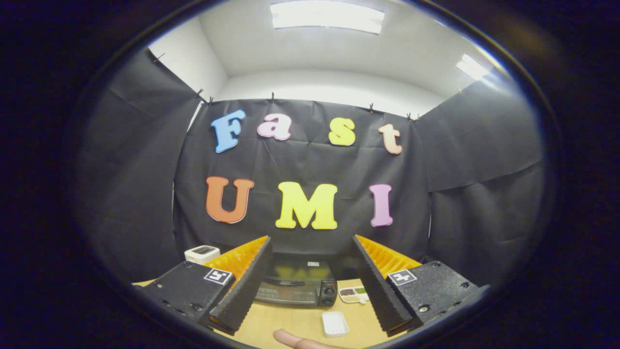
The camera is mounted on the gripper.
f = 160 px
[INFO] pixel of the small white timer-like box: (202,253)
